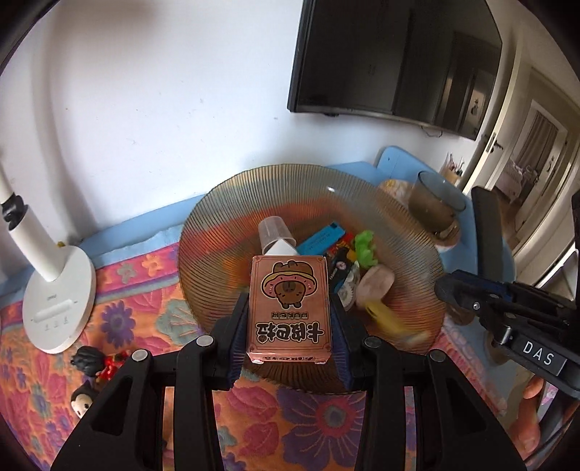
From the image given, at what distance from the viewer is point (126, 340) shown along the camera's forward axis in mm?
167

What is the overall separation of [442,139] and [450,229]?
64.2 centimetres

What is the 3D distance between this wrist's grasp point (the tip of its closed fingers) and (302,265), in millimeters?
29

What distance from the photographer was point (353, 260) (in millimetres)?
246

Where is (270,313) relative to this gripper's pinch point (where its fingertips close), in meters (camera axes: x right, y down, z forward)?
(-0.007, -0.002, -0.031)

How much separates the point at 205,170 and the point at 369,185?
24.2 cm

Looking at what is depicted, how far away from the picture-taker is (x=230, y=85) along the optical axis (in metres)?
0.24

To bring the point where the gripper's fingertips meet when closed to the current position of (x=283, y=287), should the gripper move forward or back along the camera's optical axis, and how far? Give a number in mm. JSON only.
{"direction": "back", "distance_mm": 23}

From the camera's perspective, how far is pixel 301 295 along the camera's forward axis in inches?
4.12

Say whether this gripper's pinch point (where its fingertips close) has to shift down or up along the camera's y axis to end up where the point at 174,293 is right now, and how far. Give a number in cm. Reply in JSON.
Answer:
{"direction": "down", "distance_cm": 2.1}

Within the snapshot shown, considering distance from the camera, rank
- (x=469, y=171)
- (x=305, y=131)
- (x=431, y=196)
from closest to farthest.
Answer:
(x=431, y=196) → (x=305, y=131) → (x=469, y=171)

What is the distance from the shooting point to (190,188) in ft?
1.06

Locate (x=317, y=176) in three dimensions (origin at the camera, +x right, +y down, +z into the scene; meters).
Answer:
(0.040, -0.088, 0.289)

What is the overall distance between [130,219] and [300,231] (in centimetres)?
26.3

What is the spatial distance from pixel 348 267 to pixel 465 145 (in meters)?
1.29

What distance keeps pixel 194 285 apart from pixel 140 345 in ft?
0.32

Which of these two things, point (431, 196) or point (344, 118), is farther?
point (344, 118)

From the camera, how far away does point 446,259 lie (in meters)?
0.31

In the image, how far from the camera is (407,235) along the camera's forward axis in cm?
24.9

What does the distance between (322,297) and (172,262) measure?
0.20 metres

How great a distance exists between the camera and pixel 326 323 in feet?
0.31

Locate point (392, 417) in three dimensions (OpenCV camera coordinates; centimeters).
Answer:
(2.7, 4.5, 3.9)

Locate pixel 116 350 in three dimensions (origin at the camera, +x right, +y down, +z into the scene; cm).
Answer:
(-17.3, 11.1, 15.6)

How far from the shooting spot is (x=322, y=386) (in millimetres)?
121

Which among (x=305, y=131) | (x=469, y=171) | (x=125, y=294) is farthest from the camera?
(x=469, y=171)

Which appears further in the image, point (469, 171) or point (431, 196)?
point (469, 171)

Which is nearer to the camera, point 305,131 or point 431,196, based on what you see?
point 431,196
